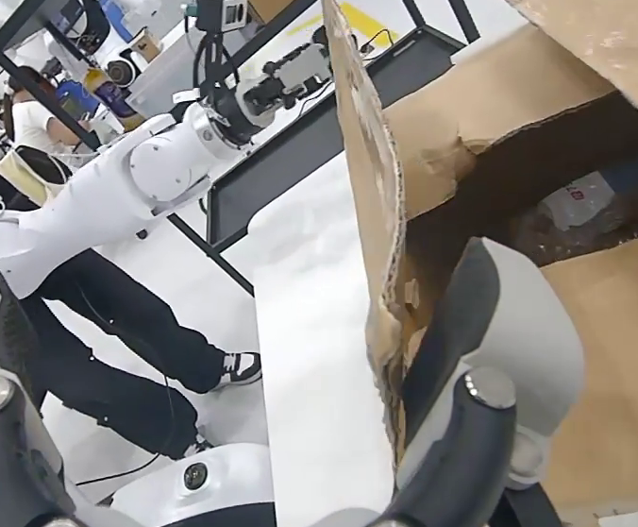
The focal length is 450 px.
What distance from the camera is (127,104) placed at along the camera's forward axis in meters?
0.860

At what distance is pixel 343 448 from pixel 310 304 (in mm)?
170

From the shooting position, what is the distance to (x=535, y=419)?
85 mm

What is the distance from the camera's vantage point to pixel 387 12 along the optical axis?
215.5cm

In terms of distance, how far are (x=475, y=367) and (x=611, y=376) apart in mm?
142

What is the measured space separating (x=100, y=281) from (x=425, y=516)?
111.7cm

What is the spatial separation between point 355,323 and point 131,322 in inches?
32.41

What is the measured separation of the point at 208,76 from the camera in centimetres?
46.3

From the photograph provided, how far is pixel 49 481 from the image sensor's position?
0.226 feet

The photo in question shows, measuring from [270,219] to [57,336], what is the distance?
592mm

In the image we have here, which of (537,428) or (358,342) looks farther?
(358,342)

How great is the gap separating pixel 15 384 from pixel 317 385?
1.330 feet

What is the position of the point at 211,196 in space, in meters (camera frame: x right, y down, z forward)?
(-0.291, -0.172, 1.219)

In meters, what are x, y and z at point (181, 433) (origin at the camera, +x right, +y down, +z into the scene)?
(-0.358, 0.452, 1.204)

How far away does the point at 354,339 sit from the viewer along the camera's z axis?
18.71 inches

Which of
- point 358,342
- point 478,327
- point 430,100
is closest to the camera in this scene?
point 478,327

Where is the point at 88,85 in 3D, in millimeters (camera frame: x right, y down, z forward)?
(-491, -374, 889)

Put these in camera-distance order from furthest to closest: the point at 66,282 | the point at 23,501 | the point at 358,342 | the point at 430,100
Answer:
the point at 66,282
the point at 358,342
the point at 430,100
the point at 23,501

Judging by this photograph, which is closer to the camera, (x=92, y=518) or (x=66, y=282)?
(x=92, y=518)

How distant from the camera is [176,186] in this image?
522 mm

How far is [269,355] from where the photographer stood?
52.7 centimetres

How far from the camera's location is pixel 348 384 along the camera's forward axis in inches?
17.60

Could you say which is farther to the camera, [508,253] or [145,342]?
[145,342]
